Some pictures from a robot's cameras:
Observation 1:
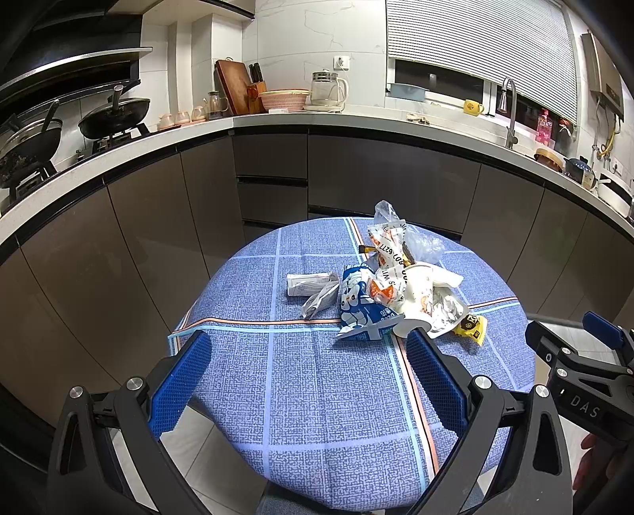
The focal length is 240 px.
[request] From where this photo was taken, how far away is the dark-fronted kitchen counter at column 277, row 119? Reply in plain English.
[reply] By my estimate, the dark-fronted kitchen counter at column 277, row 119 is 83.3 centimetres from the camera.
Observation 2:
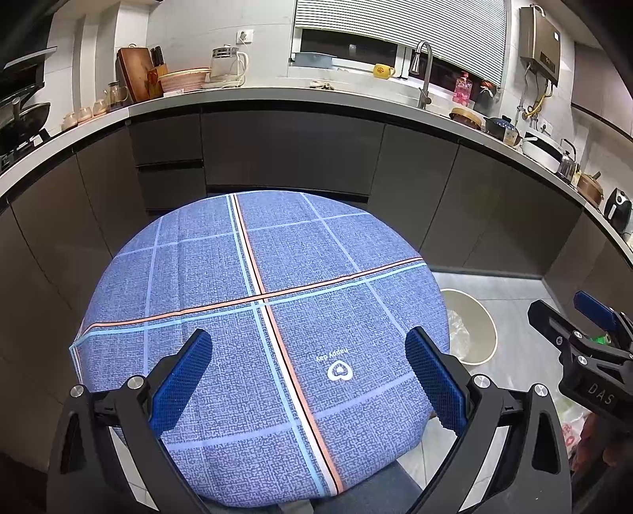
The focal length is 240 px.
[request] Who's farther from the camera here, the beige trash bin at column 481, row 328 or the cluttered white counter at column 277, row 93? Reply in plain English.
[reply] Comparing the cluttered white counter at column 277, row 93 and the beige trash bin at column 481, row 328, the more distant object is the cluttered white counter.
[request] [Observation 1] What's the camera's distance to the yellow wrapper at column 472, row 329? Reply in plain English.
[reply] The range from the camera to the yellow wrapper at column 472, row 329 is 26.9 centimetres.
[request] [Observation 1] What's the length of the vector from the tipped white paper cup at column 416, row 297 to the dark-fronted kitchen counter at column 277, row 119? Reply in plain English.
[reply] The straight-line distance between the tipped white paper cup at column 416, row 297 and the dark-fronted kitchen counter at column 277, row 119 is 87.4 centimetres.
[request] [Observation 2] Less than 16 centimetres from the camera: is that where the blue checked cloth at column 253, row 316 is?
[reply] No.
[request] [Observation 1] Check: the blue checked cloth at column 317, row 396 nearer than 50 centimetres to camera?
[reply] Yes.
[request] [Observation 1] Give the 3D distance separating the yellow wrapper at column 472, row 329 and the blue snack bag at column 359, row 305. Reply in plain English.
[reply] The segment joining the yellow wrapper at column 472, row 329 and the blue snack bag at column 359, row 305 has a length of 16.4 centimetres.
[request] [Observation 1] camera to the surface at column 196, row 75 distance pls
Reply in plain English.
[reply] Along the camera's viewing axis, the surface at column 196, row 75 is 98.4 centimetres out.
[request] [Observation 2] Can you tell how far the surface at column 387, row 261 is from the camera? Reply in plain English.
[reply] The surface at column 387, row 261 is at a depth of 39.1 centimetres.
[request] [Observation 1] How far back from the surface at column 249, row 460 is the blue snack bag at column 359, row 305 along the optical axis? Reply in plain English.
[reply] The additional distance from the camera to the blue snack bag at column 359, row 305, beyond the surface at column 249, row 460, is 11.8 centimetres.
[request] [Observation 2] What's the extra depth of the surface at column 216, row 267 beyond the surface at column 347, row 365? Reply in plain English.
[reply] Relative to the camera, the surface at column 216, row 267 is deeper than the surface at column 347, row 365 by 9.5 centimetres.
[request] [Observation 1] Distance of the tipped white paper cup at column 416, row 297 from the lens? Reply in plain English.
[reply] The camera sees the tipped white paper cup at column 416, row 297 at a depth of 27.5 centimetres.
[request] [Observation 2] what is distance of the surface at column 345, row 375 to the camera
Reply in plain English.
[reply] From where the picture was taken, the surface at column 345, row 375 is about 24.5 centimetres away.
